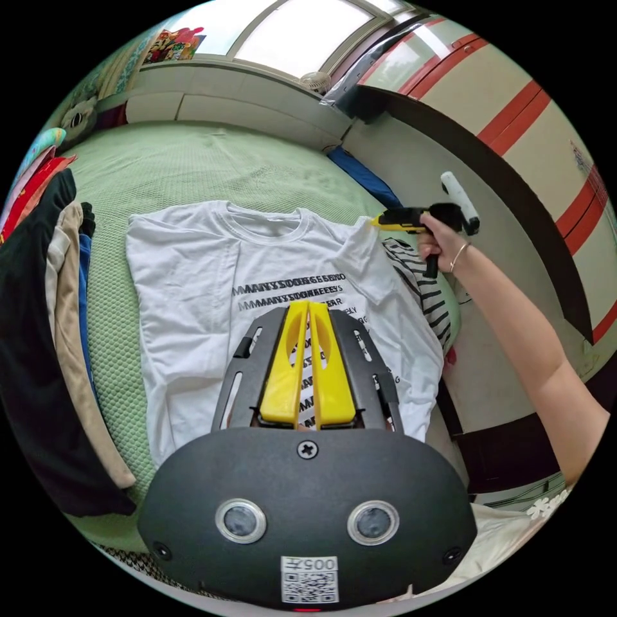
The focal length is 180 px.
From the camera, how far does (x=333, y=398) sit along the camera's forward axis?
68mm

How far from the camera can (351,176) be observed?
1.002 metres

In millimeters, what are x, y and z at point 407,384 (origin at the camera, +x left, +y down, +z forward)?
(-184, 137, 306)

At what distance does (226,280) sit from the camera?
0.237 meters

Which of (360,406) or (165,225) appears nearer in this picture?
(360,406)

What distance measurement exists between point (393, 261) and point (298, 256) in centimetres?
24.0

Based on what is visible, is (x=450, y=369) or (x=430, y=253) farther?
(x=450, y=369)

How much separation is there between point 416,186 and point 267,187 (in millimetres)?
1076

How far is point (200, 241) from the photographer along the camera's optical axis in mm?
238

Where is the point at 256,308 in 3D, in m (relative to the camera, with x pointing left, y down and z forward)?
(0.078, -0.007, 0.245)

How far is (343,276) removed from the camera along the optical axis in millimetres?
364

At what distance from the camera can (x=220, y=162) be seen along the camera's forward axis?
0.397m

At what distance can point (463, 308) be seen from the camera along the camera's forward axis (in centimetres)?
87.9

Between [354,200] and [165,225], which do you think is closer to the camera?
[165,225]

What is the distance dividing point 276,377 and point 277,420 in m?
0.019

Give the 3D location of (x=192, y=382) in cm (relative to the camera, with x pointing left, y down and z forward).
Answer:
(13.4, 7.8, 16.7)

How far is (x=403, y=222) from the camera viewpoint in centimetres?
27.3

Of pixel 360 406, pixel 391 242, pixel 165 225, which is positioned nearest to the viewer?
pixel 360 406

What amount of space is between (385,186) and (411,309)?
1.033m

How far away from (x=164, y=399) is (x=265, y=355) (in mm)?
166

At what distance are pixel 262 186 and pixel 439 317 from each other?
1.954ft

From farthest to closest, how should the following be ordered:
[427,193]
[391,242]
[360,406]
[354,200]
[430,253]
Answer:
[427,193], [354,200], [391,242], [430,253], [360,406]

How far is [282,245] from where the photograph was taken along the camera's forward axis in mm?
325
